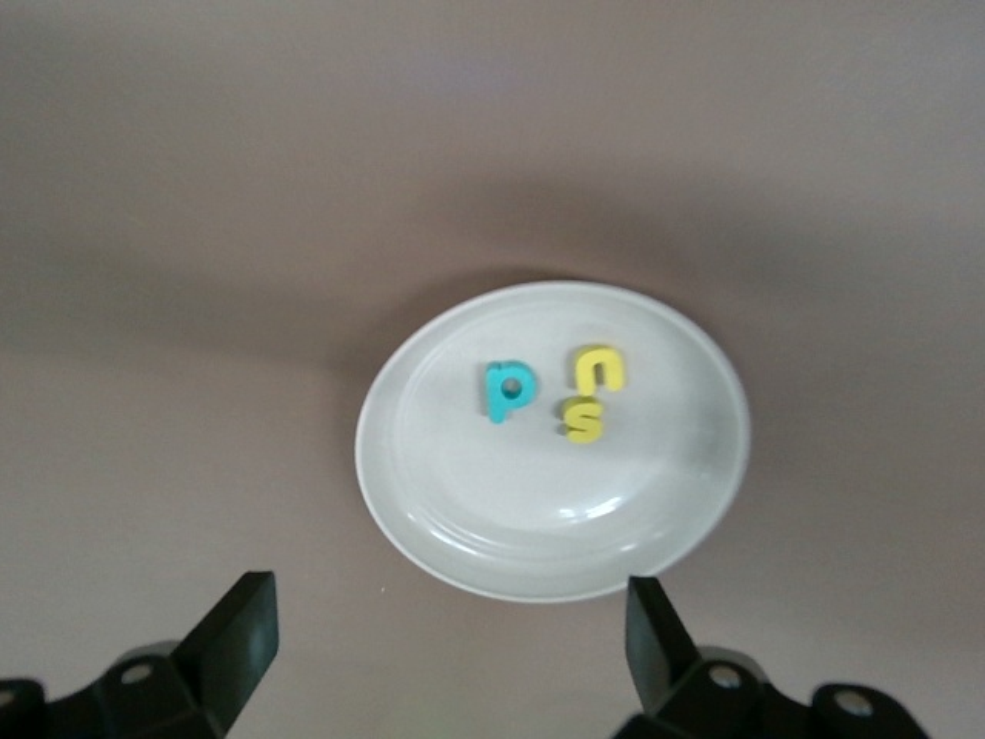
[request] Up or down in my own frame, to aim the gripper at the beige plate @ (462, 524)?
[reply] down
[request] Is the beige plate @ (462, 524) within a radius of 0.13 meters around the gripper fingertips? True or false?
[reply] false
